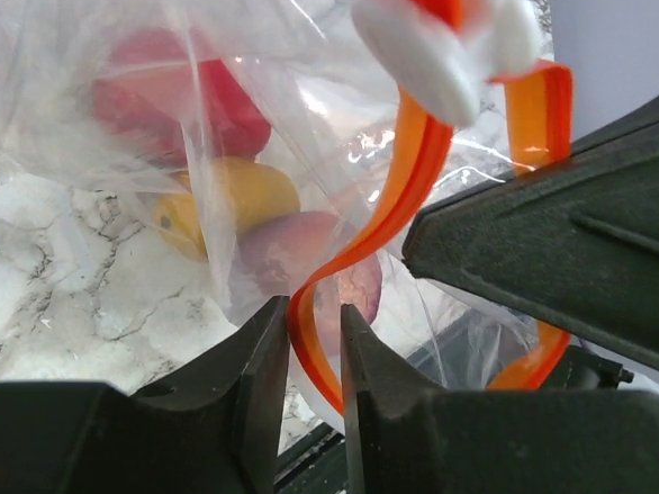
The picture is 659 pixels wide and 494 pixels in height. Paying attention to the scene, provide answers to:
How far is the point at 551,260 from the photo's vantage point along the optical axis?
0.317 feet

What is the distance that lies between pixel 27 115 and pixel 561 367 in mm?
457

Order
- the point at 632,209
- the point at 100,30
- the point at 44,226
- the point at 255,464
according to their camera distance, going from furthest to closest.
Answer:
the point at 100,30 > the point at 44,226 > the point at 632,209 > the point at 255,464

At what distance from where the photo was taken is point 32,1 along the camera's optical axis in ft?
0.790

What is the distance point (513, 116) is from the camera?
9.7 centimetres

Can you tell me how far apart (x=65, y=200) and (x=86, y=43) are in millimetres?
97

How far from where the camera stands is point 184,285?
0.291 meters

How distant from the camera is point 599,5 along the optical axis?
1.777 ft

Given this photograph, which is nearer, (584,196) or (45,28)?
(584,196)

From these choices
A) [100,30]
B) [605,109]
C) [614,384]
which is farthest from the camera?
[605,109]

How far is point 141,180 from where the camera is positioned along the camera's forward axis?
0.283 meters

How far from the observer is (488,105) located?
488mm

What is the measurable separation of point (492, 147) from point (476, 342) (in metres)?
0.220

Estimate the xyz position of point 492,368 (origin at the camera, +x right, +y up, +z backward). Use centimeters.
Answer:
(17.8, -13.3, -47.7)

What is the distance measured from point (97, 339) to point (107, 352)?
0.011 m

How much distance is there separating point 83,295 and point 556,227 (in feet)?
0.828

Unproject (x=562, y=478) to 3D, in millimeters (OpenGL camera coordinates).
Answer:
(16, -16, -29)

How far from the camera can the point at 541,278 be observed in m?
0.098

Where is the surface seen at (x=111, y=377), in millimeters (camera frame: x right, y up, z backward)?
(-133, -80, -266)

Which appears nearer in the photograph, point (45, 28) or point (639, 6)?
point (45, 28)

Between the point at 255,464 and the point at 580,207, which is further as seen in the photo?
the point at 580,207

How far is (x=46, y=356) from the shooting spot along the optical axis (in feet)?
0.803

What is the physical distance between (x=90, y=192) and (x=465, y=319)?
38.9 centimetres
